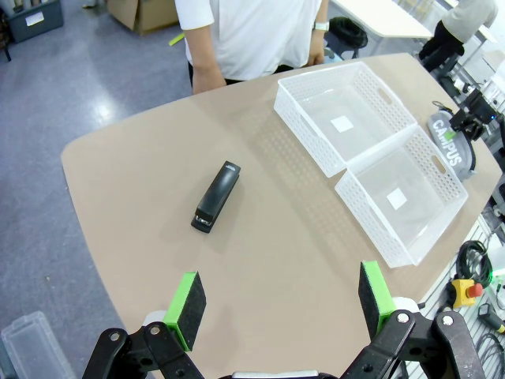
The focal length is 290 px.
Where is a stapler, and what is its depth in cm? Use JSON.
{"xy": [217, 197], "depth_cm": 42.0}
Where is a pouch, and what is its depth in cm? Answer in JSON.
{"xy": [450, 147], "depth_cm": 66.3}
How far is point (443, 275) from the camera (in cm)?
68.4
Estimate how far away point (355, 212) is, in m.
0.515
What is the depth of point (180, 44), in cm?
194.7
